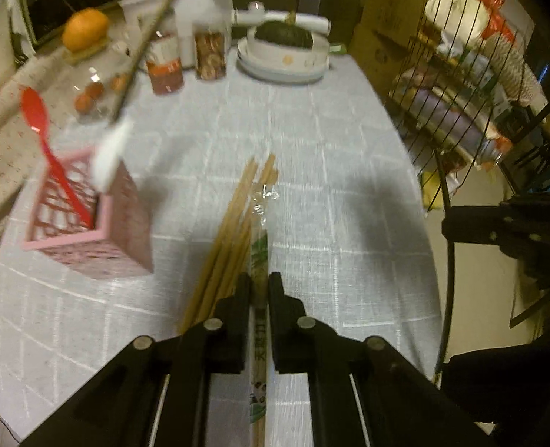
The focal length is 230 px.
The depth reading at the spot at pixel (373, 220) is twenty-six centimetres.
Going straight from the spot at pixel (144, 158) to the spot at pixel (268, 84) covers twenty-six centimetres.
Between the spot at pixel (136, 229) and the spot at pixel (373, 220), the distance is twenty-six centimetres.
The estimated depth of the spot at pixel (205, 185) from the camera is twenty-five centimetres.
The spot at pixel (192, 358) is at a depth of six centimetres.
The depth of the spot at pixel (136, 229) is eighteen centimetres.
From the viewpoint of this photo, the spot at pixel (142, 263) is eighteen centimetres away.
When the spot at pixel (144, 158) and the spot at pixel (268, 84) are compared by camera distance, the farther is the spot at pixel (268, 84).
